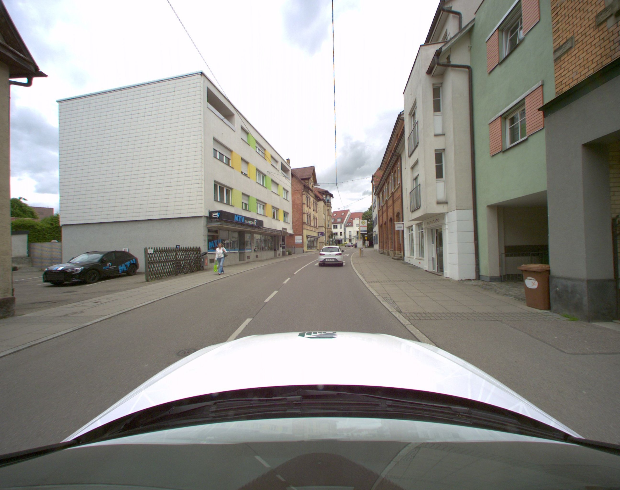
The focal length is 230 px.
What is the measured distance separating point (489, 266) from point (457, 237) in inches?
53.6

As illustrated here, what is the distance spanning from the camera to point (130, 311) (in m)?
5.73

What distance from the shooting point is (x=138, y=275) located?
14.3 meters

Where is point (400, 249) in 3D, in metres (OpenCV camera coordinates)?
(7.43, 0.52, 19.92)

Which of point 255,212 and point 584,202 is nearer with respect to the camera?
point 584,202

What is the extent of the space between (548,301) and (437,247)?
6891 millimetres

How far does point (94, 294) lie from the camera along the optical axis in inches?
326

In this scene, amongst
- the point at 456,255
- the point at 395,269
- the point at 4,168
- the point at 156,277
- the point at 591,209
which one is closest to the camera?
the point at 591,209

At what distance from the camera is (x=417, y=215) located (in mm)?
10776

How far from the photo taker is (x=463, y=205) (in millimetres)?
8721

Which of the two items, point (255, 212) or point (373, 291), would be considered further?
point (255, 212)

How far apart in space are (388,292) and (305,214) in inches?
1320

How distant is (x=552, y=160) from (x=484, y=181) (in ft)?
12.3

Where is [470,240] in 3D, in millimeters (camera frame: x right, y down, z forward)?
(5836, -109, 8658)

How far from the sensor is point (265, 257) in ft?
79.9

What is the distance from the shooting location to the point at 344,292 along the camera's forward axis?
7594mm

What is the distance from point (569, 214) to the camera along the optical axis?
14.4ft

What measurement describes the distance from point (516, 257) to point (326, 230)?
2032 inches

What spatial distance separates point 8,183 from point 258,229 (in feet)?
58.0

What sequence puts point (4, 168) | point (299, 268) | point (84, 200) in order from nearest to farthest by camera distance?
1. point (4, 168)
2. point (299, 268)
3. point (84, 200)

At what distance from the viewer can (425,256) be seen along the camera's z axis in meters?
12.2

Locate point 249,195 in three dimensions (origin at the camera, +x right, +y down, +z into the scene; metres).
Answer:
(-5.87, -4.30, 21.11)

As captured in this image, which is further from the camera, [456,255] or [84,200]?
[84,200]
